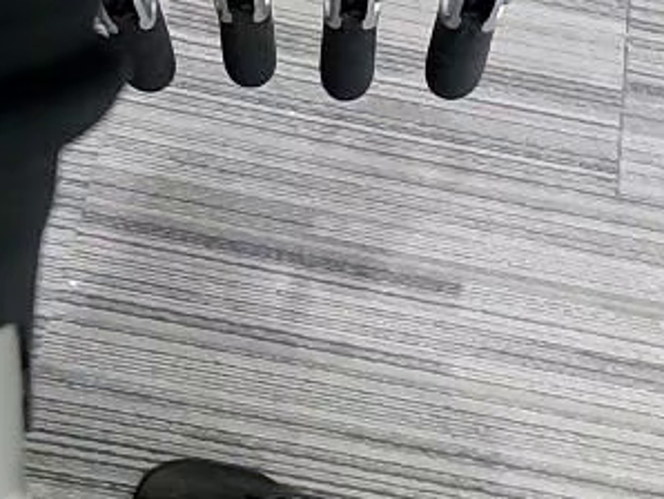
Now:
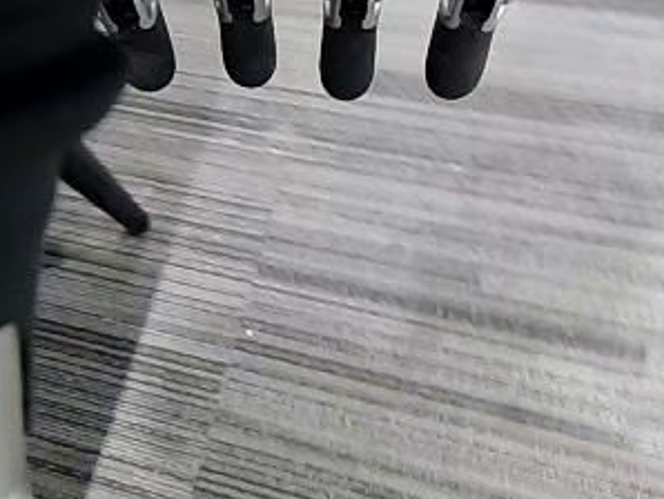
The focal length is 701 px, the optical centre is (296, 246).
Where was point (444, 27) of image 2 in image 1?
on the gripper
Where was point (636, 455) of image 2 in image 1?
[449, 379]
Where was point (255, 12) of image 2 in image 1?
on the gripper
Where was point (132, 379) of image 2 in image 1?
out of view
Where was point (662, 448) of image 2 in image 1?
[473, 373]
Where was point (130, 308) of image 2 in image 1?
out of view
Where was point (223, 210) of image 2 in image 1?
hidden
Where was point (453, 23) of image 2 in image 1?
on the gripper
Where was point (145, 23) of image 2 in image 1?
on the gripper
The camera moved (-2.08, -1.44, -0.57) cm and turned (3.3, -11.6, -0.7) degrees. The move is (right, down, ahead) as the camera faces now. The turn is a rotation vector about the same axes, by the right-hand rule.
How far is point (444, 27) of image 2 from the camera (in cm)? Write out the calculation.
In image 1: it moves with the camera, so can't triangulate
Estimated depth ≈ 16.7 cm
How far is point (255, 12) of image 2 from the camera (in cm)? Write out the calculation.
In image 1: it moves with the camera, so can't triangulate
Estimated depth ≈ 17.6 cm
